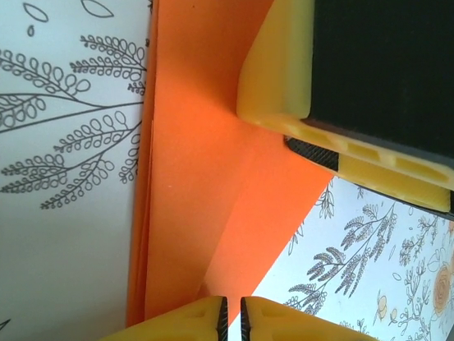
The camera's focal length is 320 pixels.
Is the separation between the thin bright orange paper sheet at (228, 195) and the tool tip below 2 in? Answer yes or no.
yes
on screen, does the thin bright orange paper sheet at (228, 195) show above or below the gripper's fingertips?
above
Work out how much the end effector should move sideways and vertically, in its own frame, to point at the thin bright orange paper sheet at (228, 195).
0.1 in to the left, then 1.1 in up
